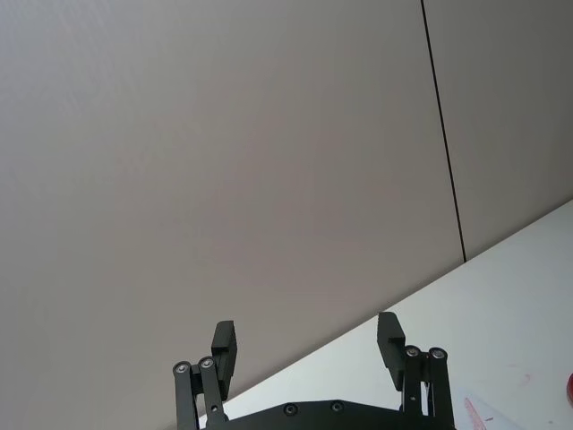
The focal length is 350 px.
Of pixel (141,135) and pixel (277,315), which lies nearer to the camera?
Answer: That would be pixel (141,135).
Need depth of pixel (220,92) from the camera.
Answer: Roughly 0.367 metres.
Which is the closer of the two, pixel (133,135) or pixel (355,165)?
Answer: Should be pixel (133,135).
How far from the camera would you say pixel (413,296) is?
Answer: It's about 0.424 metres away.
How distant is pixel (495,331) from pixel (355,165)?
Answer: It comes to 0.242 metres.
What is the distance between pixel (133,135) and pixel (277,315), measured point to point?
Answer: That's roughly 0.261 metres.
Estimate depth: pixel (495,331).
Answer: I'd estimate 0.349 metres.
